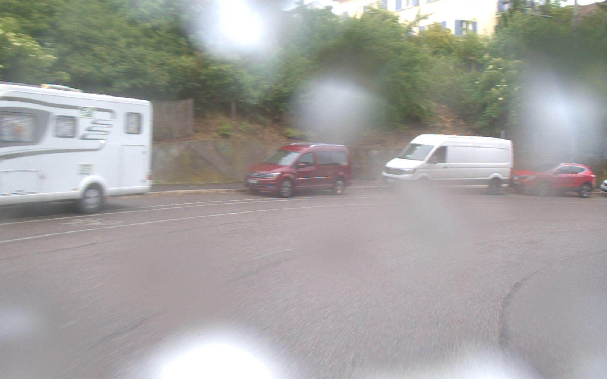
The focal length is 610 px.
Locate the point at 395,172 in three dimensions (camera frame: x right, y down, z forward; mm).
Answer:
(4030, -728, 26763)

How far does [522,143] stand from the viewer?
3572cm

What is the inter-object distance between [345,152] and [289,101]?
776 cm

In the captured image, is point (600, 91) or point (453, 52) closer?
point (600, 91)

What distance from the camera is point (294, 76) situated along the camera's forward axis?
29.0m

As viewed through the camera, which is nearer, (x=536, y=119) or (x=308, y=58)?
(x=308, y=58)

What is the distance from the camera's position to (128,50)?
73.2ft

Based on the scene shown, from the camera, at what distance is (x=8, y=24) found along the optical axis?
685 inches

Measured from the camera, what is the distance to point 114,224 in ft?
43.1

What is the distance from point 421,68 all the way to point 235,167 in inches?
535

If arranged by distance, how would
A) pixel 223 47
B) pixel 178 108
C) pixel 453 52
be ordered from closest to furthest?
pixel 178 108, pixel 223 47, pixel 453 52

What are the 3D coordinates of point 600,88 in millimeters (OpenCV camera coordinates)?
(17394, -5639, 35852)

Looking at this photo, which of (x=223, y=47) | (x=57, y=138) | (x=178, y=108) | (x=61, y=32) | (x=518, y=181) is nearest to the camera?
(x=57, y=138)

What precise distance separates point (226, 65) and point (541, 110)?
1824 centimetres

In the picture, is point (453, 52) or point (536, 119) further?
point (453, 52)

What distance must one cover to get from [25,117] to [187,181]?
11194mm

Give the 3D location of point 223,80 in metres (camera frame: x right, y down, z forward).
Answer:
(-3.42, -4.44, 25.83)

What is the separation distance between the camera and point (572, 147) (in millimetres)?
35232

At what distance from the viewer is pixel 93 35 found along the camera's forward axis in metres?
22.3

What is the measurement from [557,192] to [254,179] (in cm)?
1766

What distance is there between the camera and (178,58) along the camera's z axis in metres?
25.4

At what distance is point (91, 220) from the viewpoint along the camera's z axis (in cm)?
1362

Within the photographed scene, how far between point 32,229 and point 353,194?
588 inches
